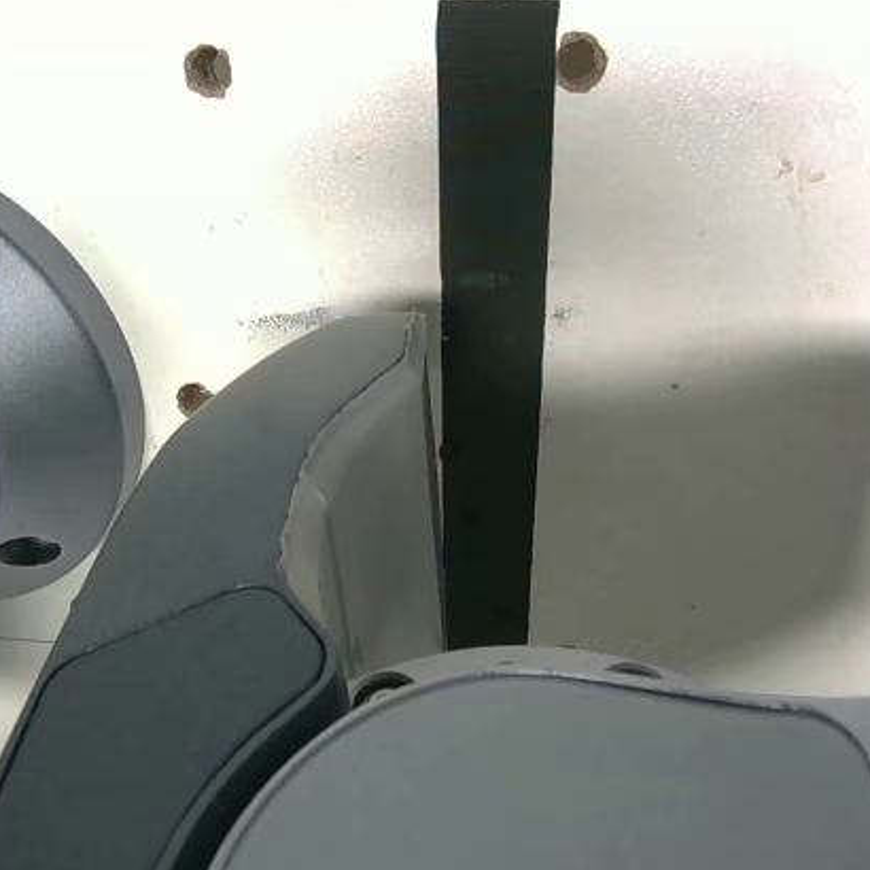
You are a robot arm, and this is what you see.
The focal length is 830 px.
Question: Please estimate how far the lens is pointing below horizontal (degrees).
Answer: 60°.

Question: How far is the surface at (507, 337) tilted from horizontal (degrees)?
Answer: 0°.

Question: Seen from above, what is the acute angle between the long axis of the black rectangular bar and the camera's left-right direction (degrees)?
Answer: 89°.

